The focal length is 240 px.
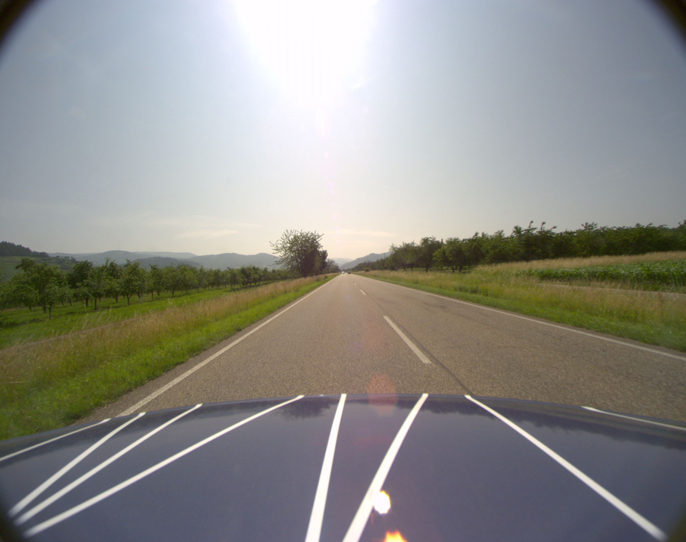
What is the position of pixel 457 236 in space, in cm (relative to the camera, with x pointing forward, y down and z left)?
(4718, -720, -2222)

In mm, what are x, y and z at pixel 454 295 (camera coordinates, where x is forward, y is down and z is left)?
(13377, 1189, -6110)

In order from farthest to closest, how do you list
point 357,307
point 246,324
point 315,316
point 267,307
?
point 267,307 → point 357,307 → point 315,316 → point 246,324

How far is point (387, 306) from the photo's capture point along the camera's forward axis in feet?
36.3

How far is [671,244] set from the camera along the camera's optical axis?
5213cm

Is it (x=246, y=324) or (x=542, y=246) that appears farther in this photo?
(x=542, y=246)

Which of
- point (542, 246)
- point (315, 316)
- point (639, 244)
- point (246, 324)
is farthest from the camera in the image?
point (639, 244)

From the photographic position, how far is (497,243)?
41.6 m

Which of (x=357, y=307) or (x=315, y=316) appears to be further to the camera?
(x=357, y=307)

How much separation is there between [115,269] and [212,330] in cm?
3615

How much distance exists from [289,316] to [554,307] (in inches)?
390

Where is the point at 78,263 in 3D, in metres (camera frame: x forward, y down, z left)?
(27.82, -1.17, 30.72)

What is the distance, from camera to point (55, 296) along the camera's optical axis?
19665 mm

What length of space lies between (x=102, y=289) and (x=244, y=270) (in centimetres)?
3131

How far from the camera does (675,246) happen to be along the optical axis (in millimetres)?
52349

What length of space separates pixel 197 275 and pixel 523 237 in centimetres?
5703

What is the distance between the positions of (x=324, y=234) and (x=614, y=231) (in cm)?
6012

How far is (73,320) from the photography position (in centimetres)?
1983

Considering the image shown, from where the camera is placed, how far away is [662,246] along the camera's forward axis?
52115 millimetres

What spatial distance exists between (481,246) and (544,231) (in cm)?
1124

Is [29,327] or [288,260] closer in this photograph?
[29,327]

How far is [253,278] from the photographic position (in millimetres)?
60095

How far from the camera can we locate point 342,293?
1877cm
